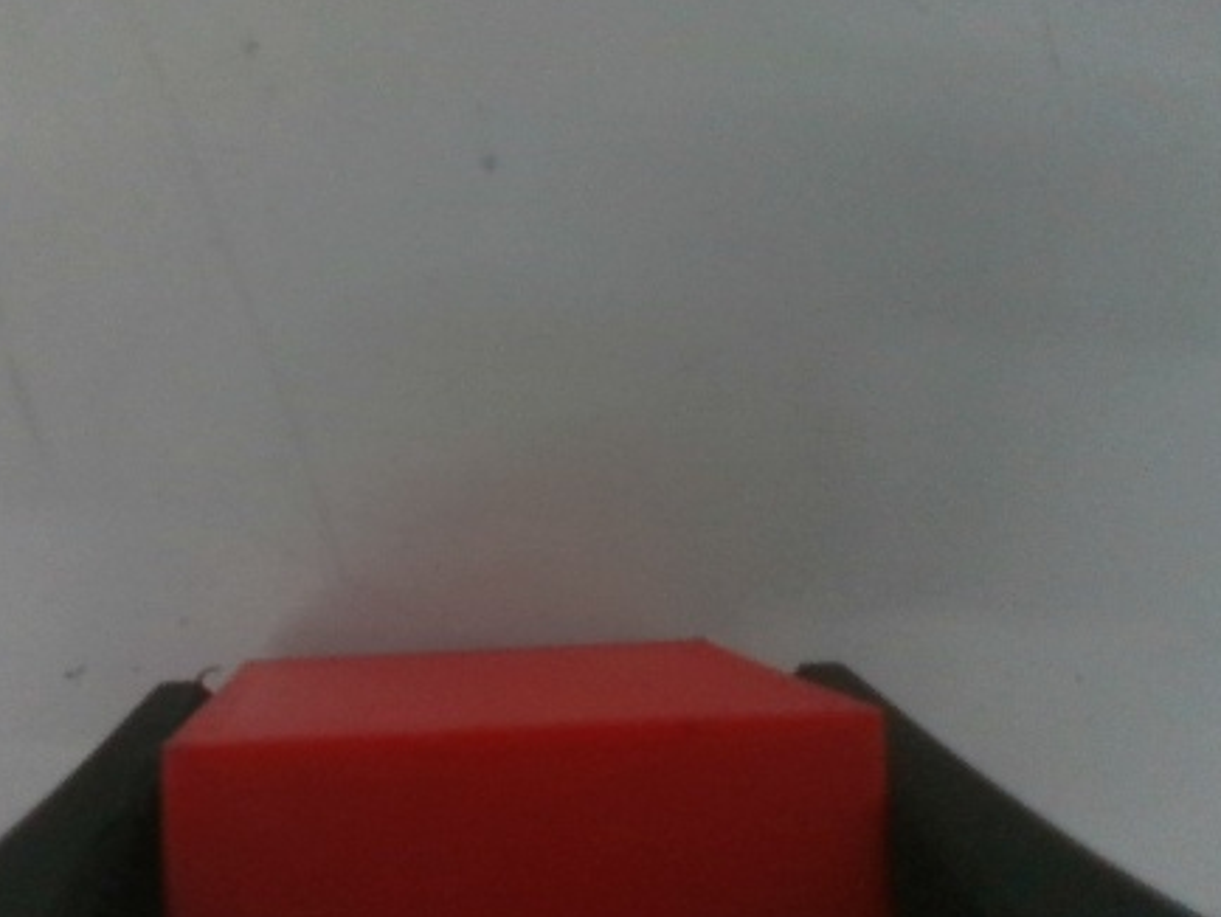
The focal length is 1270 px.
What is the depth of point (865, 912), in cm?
9.5
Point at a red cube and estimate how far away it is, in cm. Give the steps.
Position in the image: (614, 797)
Endpoints: (164, 797), (884, 797)
Size in the image = 884 - 164 = 720 px
Physical size ≈ 5.3 cm
Distance = focal length · physical size / size in the image = 1270 · 5.3 / 720 = 9.3 cm
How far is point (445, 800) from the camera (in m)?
0.095
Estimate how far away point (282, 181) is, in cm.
14.1
